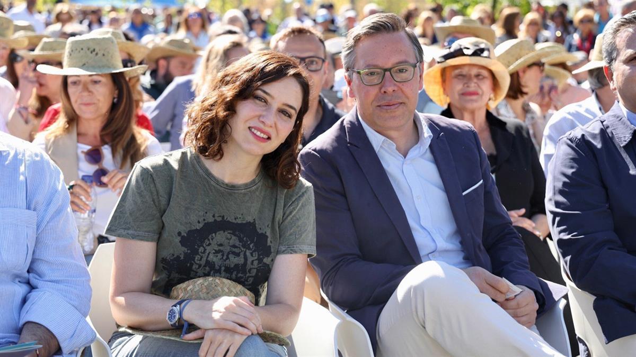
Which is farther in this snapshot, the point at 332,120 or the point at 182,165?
the point at 332,120

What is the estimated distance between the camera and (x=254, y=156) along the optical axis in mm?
2955

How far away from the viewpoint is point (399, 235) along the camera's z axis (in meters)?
3.27

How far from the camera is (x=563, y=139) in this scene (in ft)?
10.9

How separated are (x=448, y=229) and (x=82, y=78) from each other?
2445mm

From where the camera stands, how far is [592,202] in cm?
314

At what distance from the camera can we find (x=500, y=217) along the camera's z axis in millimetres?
3557

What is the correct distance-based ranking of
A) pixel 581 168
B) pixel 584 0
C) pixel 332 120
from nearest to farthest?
pixel 581 168 < pixel 332 120 < pixel 584 0

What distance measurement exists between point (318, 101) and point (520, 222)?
1404 millimetres

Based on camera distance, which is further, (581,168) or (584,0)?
(584,0)

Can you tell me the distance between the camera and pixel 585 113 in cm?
449

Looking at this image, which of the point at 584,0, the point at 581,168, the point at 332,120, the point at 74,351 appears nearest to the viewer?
the point at 74,351

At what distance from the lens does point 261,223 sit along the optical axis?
2.94m

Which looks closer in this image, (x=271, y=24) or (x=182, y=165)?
(x=182, y=165)

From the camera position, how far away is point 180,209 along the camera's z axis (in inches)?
112

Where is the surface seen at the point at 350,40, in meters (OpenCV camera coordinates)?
(0.15, -0.64, 3.55)

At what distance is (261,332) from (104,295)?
2.76 feet

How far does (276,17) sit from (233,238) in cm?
2969

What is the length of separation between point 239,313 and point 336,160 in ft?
3.24

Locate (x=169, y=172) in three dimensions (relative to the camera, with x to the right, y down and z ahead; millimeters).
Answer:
(-551, -22, 2865)

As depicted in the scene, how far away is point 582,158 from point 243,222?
1.44 m

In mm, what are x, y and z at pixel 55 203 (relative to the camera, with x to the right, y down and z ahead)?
(-885, 84, 2604)

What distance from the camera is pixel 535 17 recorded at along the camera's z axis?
1277 centimetres
